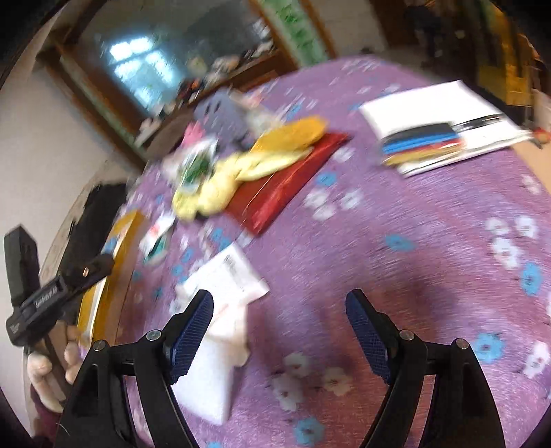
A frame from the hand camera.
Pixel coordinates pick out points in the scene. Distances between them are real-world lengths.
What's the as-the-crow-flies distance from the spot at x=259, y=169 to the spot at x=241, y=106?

100 mm

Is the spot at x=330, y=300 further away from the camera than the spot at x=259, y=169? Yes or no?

no

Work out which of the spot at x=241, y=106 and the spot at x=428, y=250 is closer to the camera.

the spot at x=428, y=250

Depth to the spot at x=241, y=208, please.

214 mm

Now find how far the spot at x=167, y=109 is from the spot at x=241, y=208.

1259 mm

